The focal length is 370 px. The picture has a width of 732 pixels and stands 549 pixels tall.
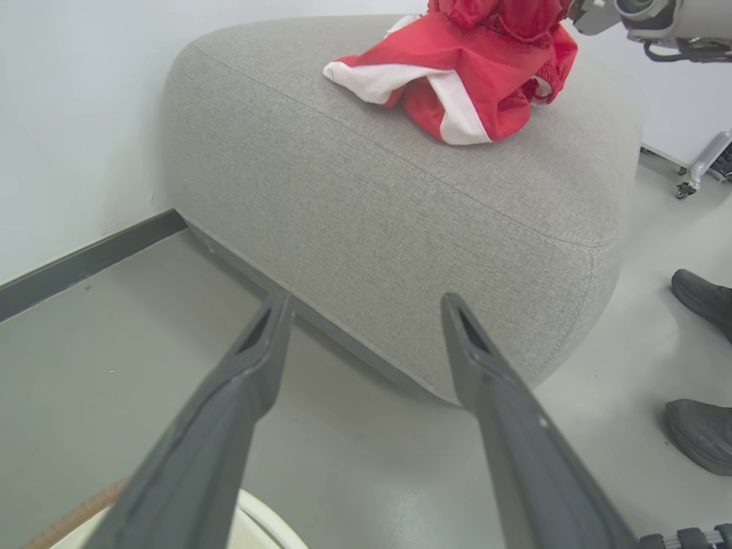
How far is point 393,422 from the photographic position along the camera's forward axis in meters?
0.518

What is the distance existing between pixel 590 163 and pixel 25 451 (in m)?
0.684

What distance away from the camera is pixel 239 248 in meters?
0.492

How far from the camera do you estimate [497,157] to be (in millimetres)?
355

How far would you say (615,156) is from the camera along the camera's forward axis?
1.455 ft

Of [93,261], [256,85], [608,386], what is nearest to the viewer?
[256,85]

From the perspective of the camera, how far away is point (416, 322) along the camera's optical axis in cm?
39.5

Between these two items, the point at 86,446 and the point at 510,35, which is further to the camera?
the point at 86,446

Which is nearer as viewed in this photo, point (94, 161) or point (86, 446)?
point (86, 446)

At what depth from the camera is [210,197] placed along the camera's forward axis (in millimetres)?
473

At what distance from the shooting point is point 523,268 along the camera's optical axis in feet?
1.082

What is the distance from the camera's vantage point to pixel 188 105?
0.429 m

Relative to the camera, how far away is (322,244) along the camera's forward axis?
0.412 m

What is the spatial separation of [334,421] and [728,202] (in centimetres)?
190.0

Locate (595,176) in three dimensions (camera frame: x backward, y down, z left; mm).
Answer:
(-382, -100, -235)

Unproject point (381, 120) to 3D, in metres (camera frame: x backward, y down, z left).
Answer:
(-0.363, -0.147, -0.016)

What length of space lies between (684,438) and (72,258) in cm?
96.9

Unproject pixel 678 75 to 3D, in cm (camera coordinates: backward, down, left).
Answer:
(-131.4, -71.7, -111.8)

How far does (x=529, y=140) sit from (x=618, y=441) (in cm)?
49.0

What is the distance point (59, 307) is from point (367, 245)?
1.486 ft

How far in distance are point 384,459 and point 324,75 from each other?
1.519ft

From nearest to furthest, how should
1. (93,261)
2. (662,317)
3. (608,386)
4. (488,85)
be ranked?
(488,85), (93,261), (608,386), (662,317)
